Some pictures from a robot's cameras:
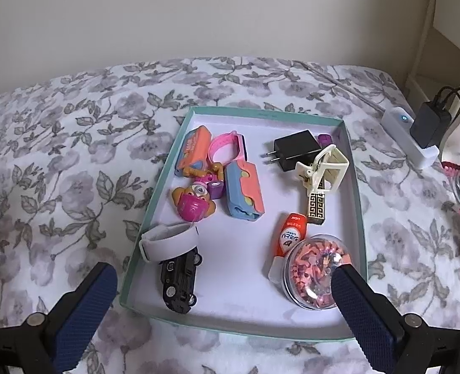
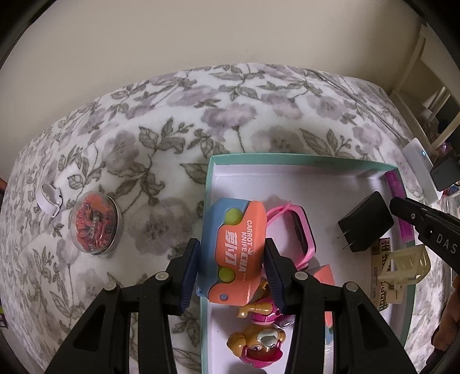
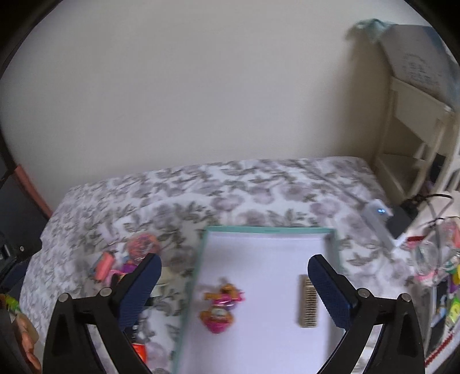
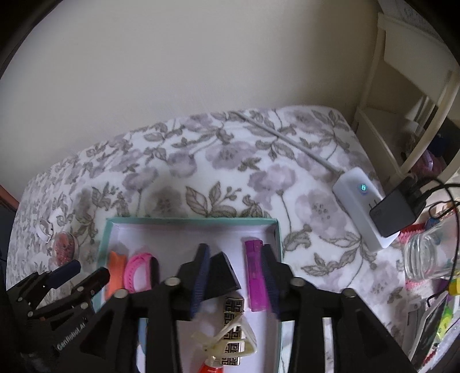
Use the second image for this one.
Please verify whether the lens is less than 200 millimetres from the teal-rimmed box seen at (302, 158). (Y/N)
Y
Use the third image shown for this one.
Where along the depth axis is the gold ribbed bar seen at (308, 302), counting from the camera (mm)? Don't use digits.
two hundred ten millimetres
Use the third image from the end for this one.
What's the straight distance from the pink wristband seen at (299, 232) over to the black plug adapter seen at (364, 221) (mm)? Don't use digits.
sixty-six millimetres
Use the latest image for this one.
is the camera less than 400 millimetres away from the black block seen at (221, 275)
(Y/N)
Y
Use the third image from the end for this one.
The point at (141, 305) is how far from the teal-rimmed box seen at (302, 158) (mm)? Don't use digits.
one hundred sixty-five millimetres
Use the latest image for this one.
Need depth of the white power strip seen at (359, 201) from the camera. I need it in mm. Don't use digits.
one hundred eighty-one millimetres
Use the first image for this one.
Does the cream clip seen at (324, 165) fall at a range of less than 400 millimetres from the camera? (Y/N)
Y
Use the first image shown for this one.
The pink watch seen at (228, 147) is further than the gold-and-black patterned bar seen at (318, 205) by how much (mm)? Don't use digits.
eighty millimetres
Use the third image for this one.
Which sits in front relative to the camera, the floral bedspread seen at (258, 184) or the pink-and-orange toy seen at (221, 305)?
the pink-and-orange toy
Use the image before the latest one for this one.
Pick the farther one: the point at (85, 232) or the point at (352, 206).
the point at (85, 232)
